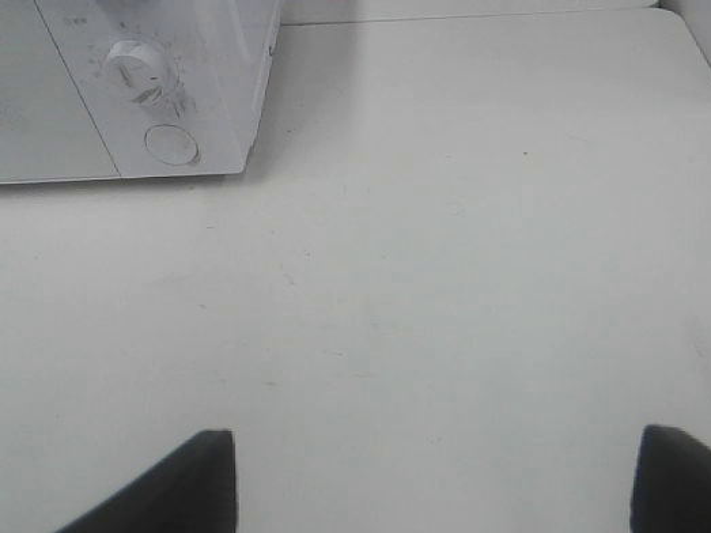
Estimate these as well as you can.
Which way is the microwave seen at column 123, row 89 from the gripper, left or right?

left

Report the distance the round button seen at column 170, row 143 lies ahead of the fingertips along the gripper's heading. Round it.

approximately 16 inches

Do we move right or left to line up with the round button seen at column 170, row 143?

left

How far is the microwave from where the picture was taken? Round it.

approximately 17 inches

